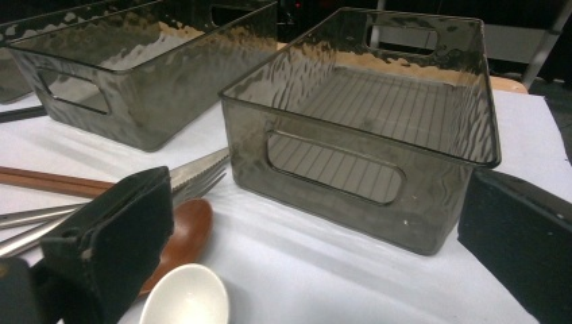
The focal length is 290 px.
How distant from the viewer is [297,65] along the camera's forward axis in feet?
0.917

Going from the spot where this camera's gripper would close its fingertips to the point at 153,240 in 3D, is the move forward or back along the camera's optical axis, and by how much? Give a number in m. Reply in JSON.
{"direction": "back", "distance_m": 0.041}

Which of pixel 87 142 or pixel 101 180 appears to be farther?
pixel 87 142

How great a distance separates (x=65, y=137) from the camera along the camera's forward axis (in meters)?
0.283

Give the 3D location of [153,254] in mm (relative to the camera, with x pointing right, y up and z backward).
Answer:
(-33, -23, -72)

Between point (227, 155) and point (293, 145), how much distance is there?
0.059m

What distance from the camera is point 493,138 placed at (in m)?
0.148

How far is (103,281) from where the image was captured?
0.055 metres

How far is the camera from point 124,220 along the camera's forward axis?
0.061m

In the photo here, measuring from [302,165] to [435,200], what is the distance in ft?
0.365

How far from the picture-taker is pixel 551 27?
1.240 meters

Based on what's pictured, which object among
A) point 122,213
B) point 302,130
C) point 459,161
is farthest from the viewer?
point 302,130

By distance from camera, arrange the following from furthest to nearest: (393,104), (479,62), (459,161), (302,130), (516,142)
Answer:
(393,104) → (516,142) → (479,62) → (302,130) → (459,161)

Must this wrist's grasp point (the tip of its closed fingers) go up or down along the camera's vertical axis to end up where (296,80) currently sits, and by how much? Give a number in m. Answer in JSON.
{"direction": "up", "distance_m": 0.086}

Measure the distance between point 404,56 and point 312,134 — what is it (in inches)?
10.62

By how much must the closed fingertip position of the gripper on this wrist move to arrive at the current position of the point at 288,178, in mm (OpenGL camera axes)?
(-7, -5, -83)

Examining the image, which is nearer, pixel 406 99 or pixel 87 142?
pixel 87 142

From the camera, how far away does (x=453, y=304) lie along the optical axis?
157 millimetres

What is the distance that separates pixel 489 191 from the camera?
0.076 m

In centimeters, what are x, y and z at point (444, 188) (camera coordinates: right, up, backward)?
(7.9, -1.3, -14.5)

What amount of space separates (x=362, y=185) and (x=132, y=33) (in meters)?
0.347

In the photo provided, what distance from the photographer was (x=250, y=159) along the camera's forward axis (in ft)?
0.662

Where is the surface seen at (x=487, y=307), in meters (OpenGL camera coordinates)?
(0.108, -0.078, -0.156)

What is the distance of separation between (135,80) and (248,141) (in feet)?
0.352

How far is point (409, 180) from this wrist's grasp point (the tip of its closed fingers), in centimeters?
6.8

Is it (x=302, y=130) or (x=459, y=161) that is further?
(x=302, y=130)

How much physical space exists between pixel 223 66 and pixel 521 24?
5.559ft
